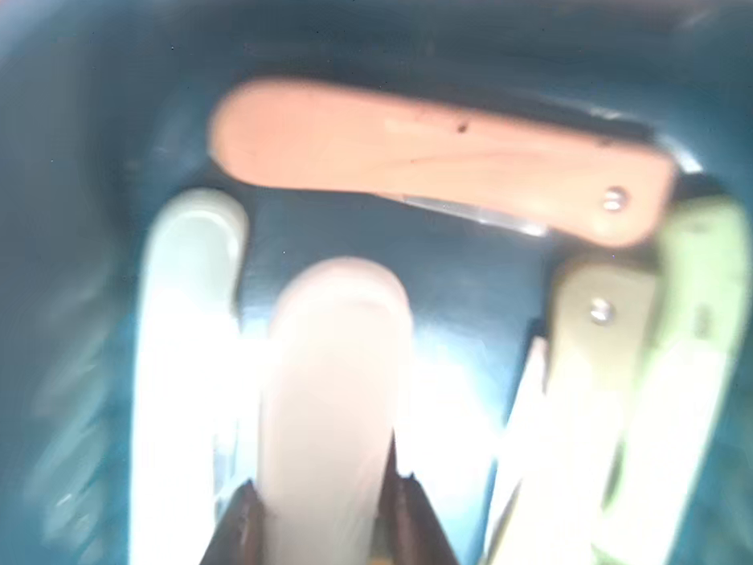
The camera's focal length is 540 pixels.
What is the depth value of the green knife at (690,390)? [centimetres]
12.3
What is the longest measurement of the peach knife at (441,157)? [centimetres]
10.2
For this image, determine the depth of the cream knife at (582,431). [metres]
0.131
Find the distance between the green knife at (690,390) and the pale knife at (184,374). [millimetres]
121
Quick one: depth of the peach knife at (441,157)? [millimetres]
121
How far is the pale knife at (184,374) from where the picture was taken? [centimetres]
13.9
